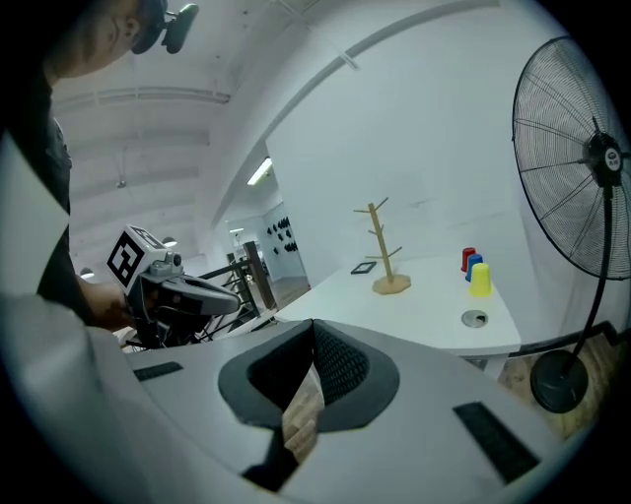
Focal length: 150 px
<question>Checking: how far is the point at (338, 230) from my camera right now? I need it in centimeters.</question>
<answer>103.6</answer>
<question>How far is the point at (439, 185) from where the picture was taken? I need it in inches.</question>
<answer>22.3</answer>
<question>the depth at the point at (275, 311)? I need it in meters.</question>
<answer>2.319</answer>
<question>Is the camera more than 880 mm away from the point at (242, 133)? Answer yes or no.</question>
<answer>yes</answer>
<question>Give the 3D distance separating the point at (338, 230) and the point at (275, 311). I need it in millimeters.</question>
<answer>1910</answer>
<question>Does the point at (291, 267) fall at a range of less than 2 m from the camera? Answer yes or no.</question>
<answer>no</answer>
